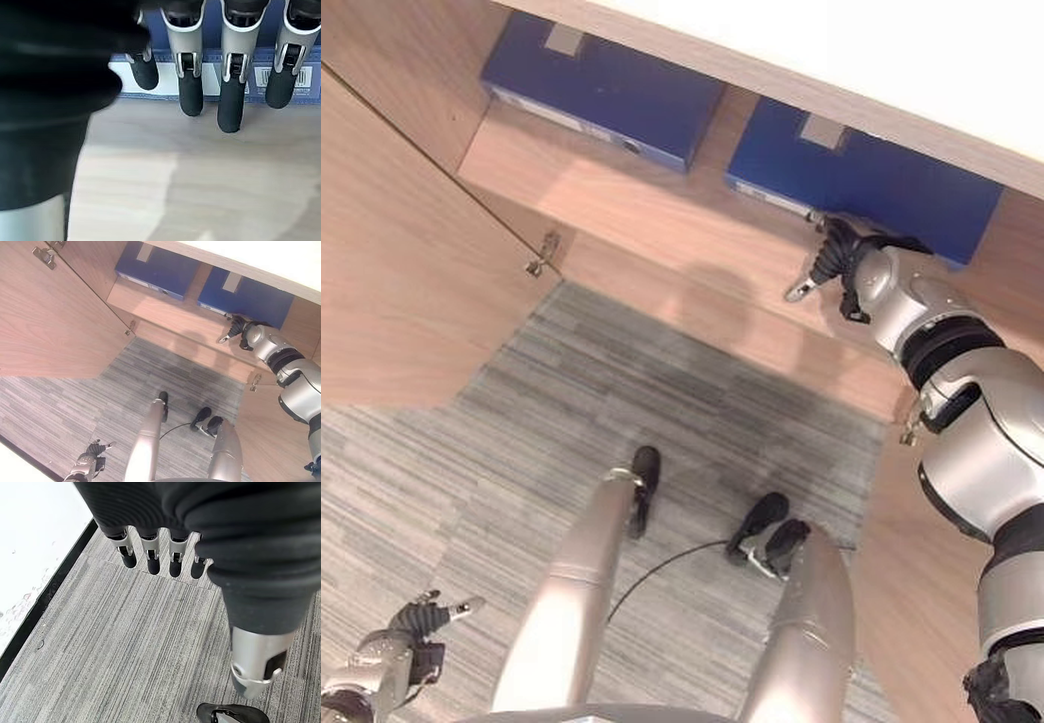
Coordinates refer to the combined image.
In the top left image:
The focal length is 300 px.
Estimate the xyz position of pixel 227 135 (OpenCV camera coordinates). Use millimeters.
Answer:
(38, 9, 169)

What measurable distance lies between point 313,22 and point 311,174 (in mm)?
70

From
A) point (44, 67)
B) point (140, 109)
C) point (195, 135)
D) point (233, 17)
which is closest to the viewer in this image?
point (44, 67)

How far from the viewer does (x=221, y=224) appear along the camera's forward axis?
13.6 centimetres

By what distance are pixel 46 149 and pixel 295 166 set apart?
0.12 meters

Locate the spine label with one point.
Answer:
[218, 75]

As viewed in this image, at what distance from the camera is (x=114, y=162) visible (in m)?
0.18

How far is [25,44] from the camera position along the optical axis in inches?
1.95

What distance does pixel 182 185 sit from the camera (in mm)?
156

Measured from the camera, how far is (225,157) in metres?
0.16

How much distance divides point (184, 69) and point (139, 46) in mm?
87

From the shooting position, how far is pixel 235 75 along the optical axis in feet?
0.47

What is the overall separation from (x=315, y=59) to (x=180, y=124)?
0.08m

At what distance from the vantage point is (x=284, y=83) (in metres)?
0.14

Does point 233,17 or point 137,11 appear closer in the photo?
point 137,11

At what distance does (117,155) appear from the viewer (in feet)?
0.60

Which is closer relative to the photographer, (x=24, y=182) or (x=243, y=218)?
(x=24, y=182)

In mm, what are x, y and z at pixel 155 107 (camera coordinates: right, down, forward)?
(-3, -8, 199)
